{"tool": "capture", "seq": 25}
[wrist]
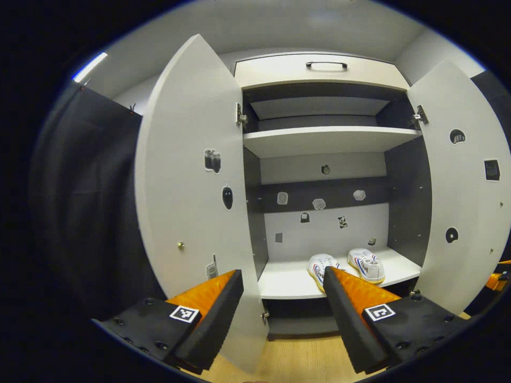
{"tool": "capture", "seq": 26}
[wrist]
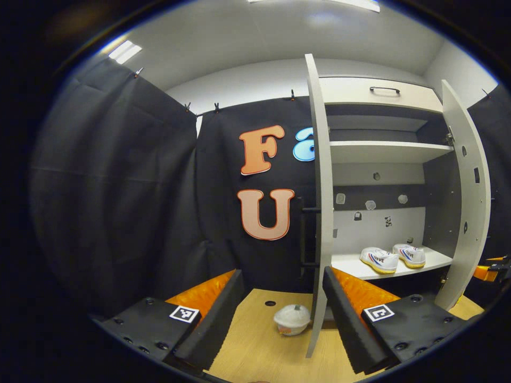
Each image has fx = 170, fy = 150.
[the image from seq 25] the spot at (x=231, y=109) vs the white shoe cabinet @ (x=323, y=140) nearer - the spot at (x=231, y=109)
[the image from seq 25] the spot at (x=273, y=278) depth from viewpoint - 0.480 m
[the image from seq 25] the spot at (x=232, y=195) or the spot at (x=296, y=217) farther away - the spot at (x=296, y=217)
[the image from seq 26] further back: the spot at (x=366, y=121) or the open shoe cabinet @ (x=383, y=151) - the spot at (x=366, y=121)
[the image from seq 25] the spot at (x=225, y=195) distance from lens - 0.297 m
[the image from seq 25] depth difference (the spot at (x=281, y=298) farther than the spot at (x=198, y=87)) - 0.179 m
